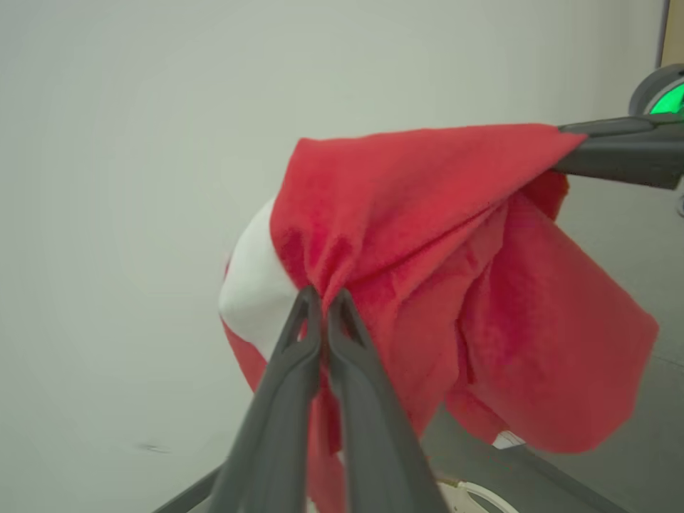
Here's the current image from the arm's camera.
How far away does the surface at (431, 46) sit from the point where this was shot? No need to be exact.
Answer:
Estimated at 65 cm.
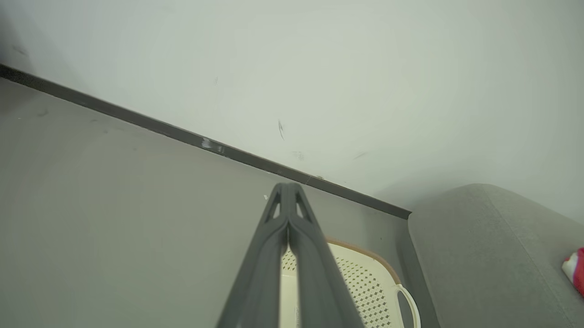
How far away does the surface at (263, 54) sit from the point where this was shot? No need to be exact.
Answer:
Estimated at 52 cm.
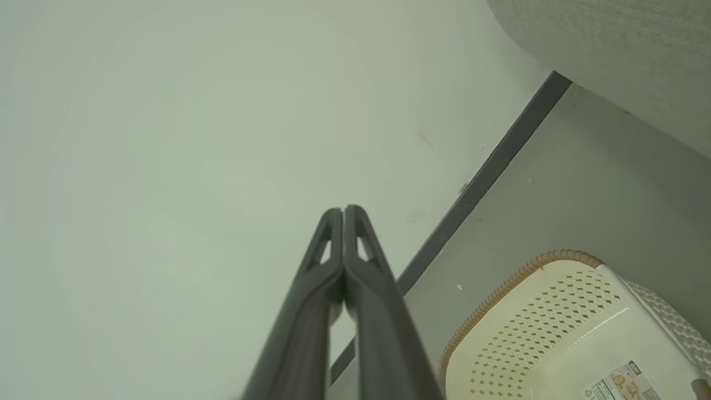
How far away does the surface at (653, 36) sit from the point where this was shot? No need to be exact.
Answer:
Estimated at 18 cm.
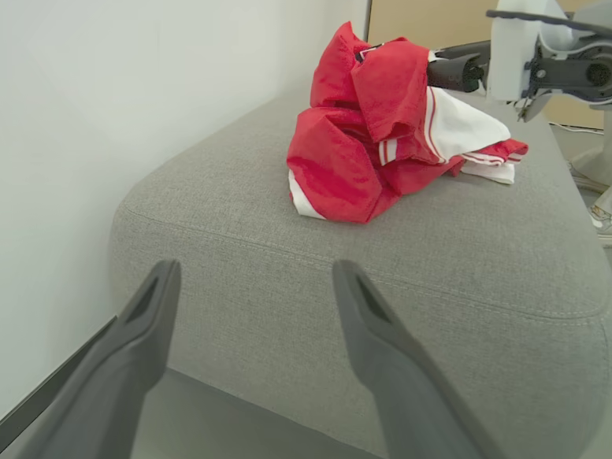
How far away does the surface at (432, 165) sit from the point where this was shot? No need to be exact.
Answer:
Estimated at 38 cm.
